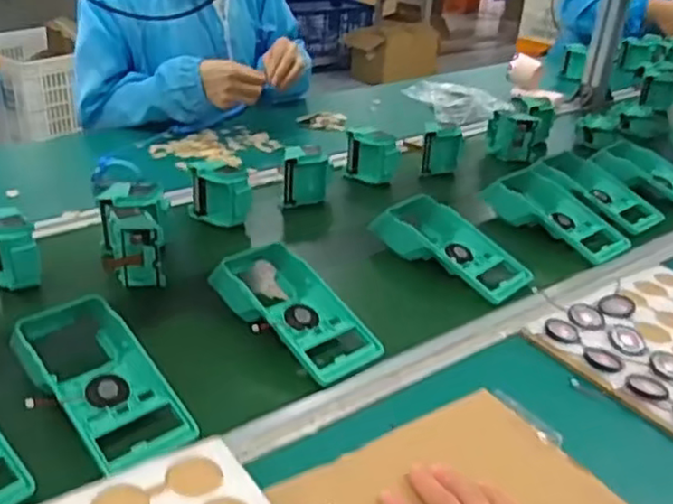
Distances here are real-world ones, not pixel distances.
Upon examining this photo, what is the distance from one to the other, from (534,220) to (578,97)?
0.724 meters

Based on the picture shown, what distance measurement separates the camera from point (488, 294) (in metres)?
0.769

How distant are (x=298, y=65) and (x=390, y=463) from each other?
2.756 feet

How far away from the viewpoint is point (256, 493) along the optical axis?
0.409 metres

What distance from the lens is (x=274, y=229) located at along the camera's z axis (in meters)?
0.981

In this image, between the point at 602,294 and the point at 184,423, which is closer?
the point at 184,423

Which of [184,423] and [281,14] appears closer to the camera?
[184,423]

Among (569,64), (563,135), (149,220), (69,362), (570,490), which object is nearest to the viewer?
(570,490)

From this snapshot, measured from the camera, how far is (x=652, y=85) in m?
1.556

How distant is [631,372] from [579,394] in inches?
2.25

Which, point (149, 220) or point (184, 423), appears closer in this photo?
point (184, 423)

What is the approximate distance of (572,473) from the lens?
53.6 centimetres

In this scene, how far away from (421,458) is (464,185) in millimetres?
849

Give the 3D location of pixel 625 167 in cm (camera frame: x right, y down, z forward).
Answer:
(44.0, -12.9, 105.8)

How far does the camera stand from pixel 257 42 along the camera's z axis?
1.380 metres

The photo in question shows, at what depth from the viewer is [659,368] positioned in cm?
65.4

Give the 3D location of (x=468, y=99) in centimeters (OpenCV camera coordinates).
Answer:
(26.6, -30.9, 139.0)

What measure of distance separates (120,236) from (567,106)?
1.180m

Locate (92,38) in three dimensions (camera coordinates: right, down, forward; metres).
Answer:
(-0.427, -0.375, 1.164)

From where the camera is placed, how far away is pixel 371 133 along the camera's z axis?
1.014m

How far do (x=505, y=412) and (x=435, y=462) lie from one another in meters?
0.097

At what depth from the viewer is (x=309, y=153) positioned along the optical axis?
0.945 metres

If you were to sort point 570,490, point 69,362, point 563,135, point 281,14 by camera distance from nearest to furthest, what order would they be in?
point 570,490 → point 69,362 → point 281,14 → point 563,135
